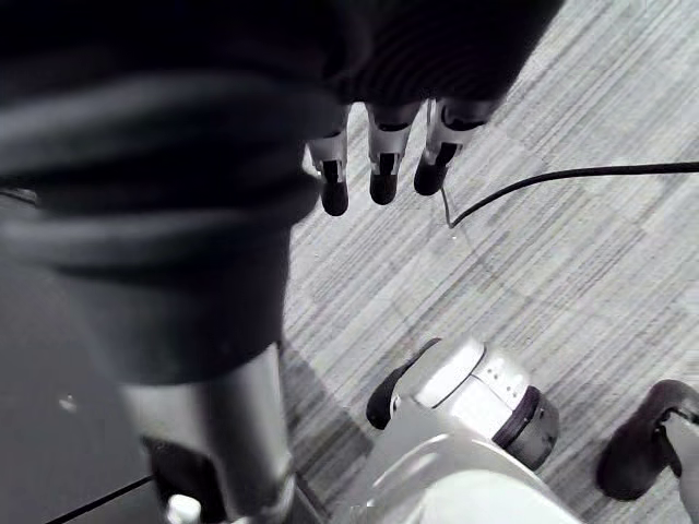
Which of the spot at pixel [538, 474] or the spot at pixel [464, 490] is the shorter distance from the camera?
The spot at pixel [464, 490]
If I'm looking through this camera, how far away is the spot at pixel [132, 376]? Use metres.
0.062 m
Which is nearest the camera out of the spot at pixel [402, 92] and the spot at pixel [677, 440]?
The spot at pixel [402, 92]
Tell me how far into the scene the spot at pixel [24, 284] sits, measured from the camera. Use metres.
0.318 m
Estimate the camera's range to the spot at pixel [504, 305]. Use metres.
0.570 m
Q: distance between the spot at pixel [402, 92] and the spot at pixel [24, 284]? Use metres.
0.409 m
